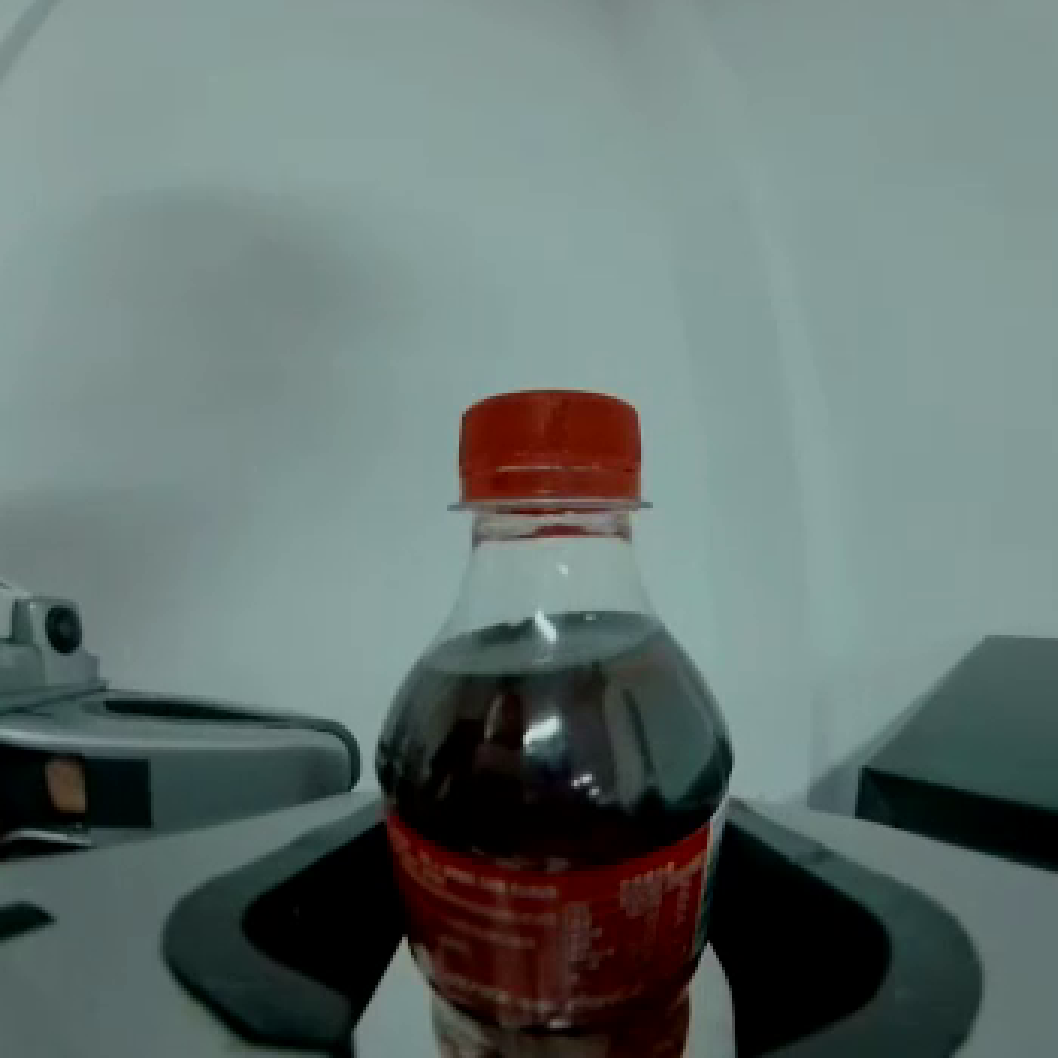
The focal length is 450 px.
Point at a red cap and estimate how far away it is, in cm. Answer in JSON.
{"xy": [539, 445], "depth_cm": 6.2}
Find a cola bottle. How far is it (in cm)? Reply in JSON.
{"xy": [551, 757], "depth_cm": 5.4}
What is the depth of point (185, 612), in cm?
30.2
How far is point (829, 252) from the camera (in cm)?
42.6
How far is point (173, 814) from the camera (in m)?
0.087
